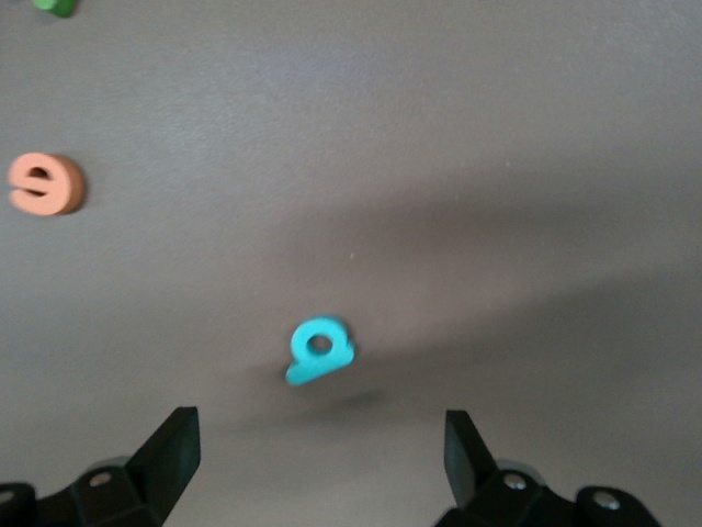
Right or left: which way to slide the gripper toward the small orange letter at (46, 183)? I'd say left.
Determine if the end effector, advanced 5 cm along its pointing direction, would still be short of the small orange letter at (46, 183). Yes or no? No
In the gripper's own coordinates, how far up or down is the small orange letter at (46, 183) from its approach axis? Shift 9.2 cm up.
